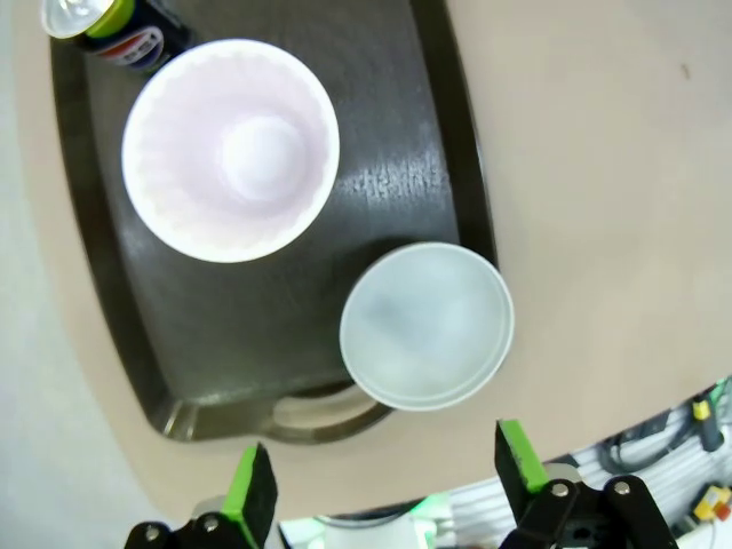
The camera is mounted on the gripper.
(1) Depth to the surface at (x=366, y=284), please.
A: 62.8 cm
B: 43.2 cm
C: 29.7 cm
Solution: C: 29.7 cm
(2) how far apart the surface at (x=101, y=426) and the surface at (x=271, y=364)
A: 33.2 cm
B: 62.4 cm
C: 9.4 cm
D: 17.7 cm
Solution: D: 17.7 cm
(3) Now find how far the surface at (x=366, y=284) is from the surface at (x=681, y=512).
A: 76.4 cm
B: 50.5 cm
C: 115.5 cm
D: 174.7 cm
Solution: C: 115.5 cm
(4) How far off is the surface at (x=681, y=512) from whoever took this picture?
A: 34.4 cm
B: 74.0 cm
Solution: B: 74.0 cm
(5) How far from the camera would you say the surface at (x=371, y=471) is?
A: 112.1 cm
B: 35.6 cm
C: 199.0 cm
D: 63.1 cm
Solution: B: 35.6 cm
